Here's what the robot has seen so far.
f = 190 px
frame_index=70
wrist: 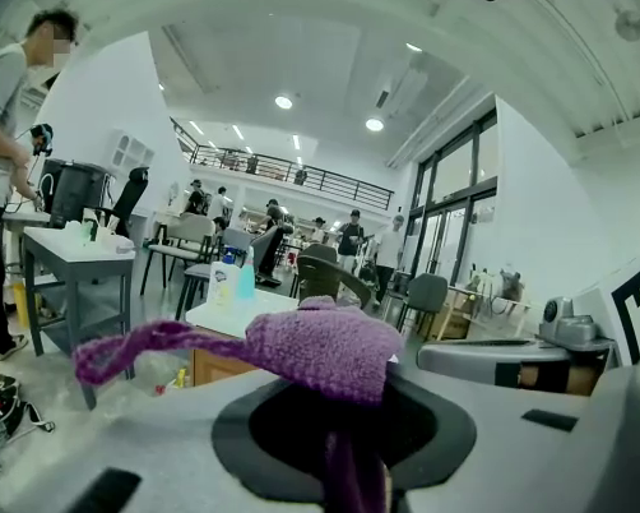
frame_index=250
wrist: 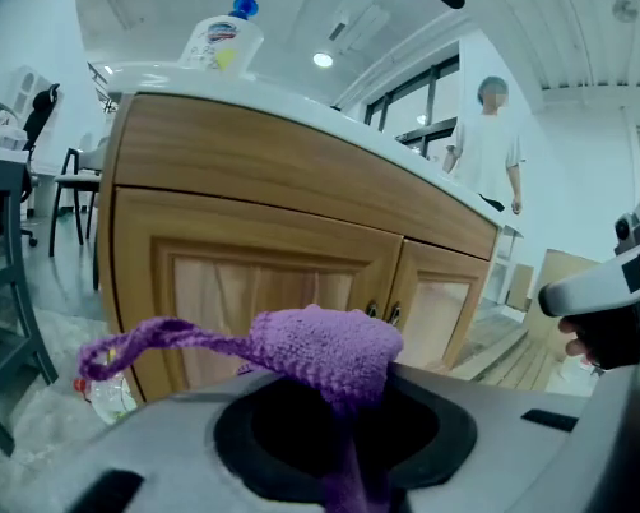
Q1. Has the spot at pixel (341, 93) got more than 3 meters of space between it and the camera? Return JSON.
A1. {"value": true}

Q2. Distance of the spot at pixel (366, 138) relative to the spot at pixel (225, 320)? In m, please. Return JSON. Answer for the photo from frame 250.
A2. {"value_m": 0.22}

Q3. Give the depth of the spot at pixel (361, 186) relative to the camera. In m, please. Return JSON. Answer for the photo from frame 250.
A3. {"value_m": 0.18}

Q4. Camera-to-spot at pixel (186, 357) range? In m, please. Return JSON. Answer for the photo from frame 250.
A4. {"value_m": 0.16}

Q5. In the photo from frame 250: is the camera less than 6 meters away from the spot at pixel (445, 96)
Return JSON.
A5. {"value": true}

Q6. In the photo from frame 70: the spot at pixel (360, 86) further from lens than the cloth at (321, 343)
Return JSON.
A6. {"value": true}

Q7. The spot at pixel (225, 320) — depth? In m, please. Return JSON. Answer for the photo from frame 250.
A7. {"value_m": 0.17}

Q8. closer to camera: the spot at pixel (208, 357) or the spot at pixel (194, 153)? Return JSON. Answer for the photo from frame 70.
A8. {"value": "spot at pixel (208, 357)"}

